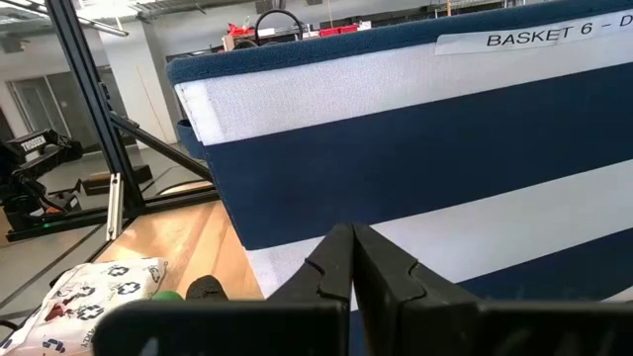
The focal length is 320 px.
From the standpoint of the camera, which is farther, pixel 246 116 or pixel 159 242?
pixel 159 242

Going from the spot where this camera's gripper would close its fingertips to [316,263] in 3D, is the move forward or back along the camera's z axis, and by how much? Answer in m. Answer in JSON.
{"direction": "back", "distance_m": 0.036}

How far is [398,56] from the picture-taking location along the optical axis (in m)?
0.142

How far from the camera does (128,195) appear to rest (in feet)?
2.356

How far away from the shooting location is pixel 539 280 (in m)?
0.225

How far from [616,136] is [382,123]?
0.481 ft

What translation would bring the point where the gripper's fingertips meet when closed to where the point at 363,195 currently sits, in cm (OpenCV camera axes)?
(1.4, -1.0, 6.4)

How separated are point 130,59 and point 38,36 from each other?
96.3 cm

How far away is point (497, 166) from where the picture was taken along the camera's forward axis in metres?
0.180

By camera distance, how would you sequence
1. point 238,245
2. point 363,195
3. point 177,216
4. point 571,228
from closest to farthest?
point 363,195
point 571,228
point 238,245
point 177,216

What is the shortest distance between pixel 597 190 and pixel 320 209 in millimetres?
179

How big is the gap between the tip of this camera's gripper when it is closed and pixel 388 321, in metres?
0.045

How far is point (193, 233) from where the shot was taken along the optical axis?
0.601m

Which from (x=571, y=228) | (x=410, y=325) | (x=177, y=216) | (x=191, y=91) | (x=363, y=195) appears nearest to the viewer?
(x=410, y=325)

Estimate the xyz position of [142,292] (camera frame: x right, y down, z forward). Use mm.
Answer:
(-216, 138, 392)

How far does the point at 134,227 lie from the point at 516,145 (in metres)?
0.717

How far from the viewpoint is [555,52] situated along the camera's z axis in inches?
6.06

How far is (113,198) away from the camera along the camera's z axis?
66.9cm

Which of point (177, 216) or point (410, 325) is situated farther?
point (177, 216)

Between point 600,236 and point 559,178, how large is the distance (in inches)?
2.74

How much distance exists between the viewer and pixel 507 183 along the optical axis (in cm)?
18.6

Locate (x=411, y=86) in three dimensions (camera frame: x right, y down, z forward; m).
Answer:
(0.043, -0.043, 0.149)

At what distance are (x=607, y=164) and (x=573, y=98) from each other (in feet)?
0.197

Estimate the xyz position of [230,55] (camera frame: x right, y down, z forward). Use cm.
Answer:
(-3.7, -5.2, 13.5)

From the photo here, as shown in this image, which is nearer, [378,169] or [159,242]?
[378,169]

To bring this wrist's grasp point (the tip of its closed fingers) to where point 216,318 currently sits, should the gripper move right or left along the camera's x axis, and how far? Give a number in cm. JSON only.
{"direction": "left", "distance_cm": 2.2}

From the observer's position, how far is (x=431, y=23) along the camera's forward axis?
0.452 feet
